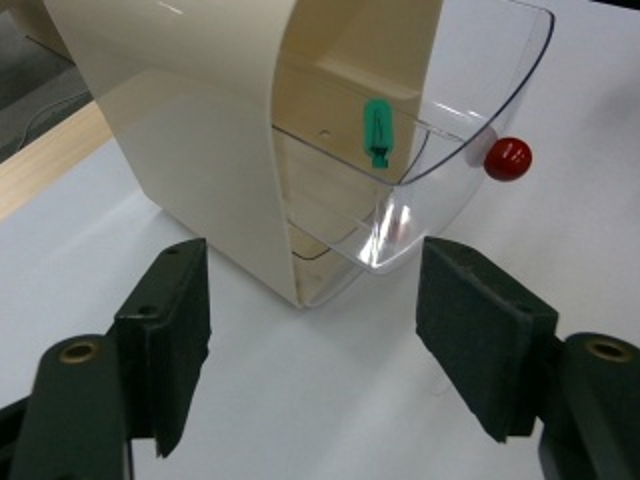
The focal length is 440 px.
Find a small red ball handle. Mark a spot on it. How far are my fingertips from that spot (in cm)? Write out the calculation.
Where the fingertips would meet: at (317, 269), depth ≈ 11.4 cm
Small red ball handle: at (509, 159), depth ≈ 16.6 cm
Ahead = object depth - fingertip depth = 16.6 - 11.4 = 5.2 cm
Right of the fingertips ≈ 7.8 cm
Down from the fingertips ≈ -3.9 cm
Total distance = sqrt(ahead^2 + right^2 + down^2) = sqrt(5.2^2 + 7.8^2 + (-3.9)^2) = 10.2 cm
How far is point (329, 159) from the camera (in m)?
0.145
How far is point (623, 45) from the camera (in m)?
0.422
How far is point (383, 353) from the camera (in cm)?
27.3
